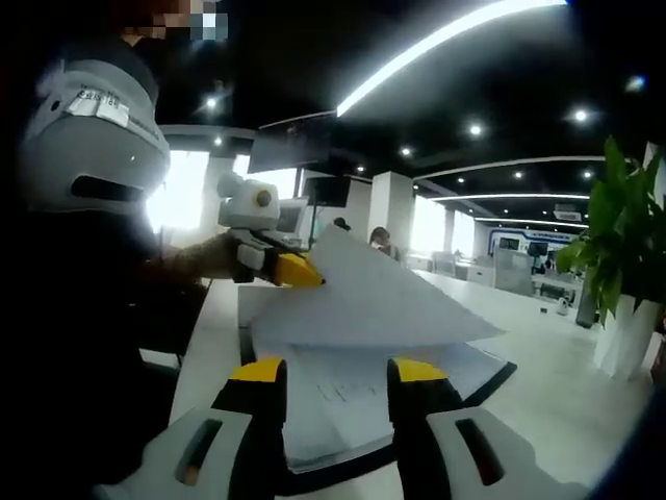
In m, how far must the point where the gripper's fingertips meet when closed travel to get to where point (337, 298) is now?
0.082

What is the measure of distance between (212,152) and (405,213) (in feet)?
15.025

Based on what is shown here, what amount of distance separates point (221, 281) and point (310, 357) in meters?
0.394

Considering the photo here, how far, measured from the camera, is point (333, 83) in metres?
2.154

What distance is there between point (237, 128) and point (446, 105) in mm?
3455

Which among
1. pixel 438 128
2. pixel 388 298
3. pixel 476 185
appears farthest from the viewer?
pixel 476 185

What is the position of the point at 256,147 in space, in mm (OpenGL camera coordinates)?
(-527, 723, -1235)

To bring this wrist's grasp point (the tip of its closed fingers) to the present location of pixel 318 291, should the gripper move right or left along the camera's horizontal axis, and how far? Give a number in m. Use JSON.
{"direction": "left", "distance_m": 0.029}

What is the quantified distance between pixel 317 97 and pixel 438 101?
1.668m

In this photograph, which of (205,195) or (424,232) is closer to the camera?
(205,195)

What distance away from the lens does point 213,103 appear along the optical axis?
7.404 ft

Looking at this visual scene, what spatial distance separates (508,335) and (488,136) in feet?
11.970

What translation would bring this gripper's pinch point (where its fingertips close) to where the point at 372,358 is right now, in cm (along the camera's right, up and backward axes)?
(3.0, -6.3, -10.7)

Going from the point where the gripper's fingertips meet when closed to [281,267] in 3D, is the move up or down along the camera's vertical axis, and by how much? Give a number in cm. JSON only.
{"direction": "up", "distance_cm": 4.6}

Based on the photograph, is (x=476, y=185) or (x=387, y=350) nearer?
(x=387, y=350)

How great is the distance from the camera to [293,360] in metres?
0.210

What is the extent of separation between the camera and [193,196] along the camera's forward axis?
12.452ft

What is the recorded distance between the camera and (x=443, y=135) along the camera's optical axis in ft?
9.508

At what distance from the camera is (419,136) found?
313.0 cm

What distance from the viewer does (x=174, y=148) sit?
10.926 ft

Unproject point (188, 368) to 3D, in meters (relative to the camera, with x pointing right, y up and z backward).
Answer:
(-0.147, -0.110, -0.160)

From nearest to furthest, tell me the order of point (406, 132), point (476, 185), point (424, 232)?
1. point (406, 132)
2. point (476, 185)
3. point (424, 232)

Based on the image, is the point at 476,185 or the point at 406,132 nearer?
the point at 406,132

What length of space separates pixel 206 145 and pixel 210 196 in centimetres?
113.6

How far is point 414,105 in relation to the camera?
237.7cm

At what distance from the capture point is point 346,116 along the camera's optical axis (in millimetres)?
2938

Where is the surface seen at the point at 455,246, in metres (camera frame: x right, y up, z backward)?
(3.575, 0.338, -5.911)
